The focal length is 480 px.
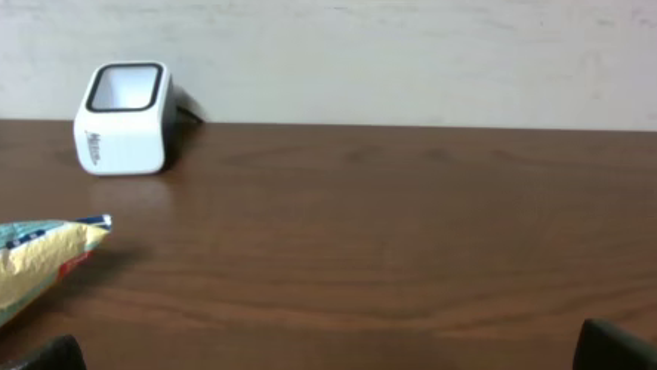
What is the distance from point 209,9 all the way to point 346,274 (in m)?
0.363

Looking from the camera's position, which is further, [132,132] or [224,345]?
[132,132]

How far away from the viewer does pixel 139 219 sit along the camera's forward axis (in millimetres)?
426

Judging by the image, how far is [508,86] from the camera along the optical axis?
584mm

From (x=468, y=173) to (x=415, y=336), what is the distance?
9.18 inches

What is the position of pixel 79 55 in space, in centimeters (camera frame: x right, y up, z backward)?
(-30.6, 15.9, -58.5)

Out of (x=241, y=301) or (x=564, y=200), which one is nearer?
(x=241, y=301)

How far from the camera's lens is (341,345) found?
302 mm

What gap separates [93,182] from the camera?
1.580ft

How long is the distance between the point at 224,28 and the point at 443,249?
0.363 metres

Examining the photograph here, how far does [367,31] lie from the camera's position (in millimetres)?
558

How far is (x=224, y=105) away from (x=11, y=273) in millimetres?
369

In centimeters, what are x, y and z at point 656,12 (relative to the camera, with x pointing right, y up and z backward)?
(36.4, 19.1, -54.0)

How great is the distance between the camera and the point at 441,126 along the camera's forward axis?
0.604 m

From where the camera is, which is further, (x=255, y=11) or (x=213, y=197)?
(x=255, y=11)

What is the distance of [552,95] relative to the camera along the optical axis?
587 millimetres

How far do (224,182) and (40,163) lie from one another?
217mm

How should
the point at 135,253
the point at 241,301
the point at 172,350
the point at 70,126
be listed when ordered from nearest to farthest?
the point at 172,350 → the point at 241,301 → the point at 135,253 → the point at 70,126

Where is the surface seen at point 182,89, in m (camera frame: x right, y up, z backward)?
(-0.183, 0.119, -0.600)

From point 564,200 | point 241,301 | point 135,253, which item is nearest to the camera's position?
point 241,301

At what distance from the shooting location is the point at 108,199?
0.456 meters

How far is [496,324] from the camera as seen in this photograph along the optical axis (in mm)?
318

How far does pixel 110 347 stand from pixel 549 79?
540 millimetres
